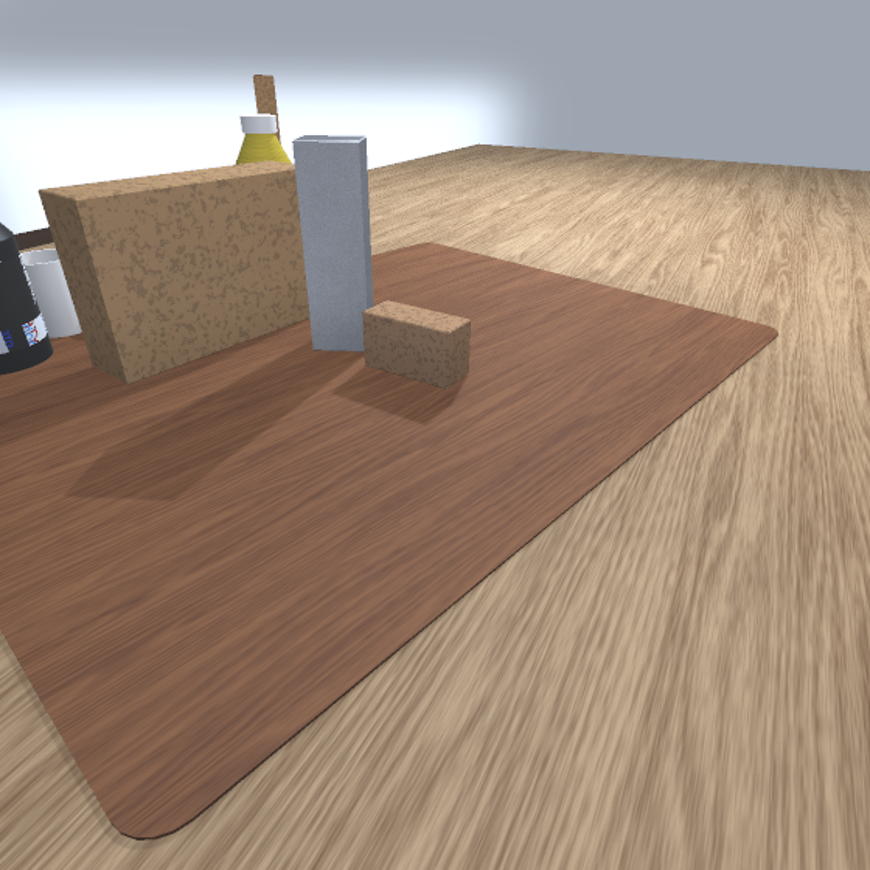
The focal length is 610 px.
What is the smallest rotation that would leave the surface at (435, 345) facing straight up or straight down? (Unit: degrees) approx. 90 deg
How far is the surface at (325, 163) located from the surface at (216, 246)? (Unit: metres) approx. 0.099 m
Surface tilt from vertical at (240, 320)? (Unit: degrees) approx. 0 deg
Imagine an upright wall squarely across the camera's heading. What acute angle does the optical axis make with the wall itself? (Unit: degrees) approx. 58 deg
